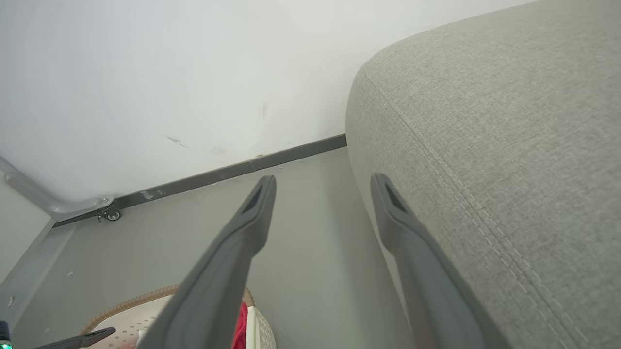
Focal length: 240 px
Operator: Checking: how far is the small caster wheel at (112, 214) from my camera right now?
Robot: It's about 75.8 cm away.
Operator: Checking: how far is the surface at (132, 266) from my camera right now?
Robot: It's about 62.3 cm away.
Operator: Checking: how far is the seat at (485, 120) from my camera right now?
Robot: It's about 17.5 cm away.
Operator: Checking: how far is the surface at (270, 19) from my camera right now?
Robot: It's about 50.5 cm away.
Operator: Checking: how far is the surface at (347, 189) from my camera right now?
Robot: It's about 62.9 cm away.
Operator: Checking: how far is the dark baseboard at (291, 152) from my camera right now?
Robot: It's about 74.8 cm away.
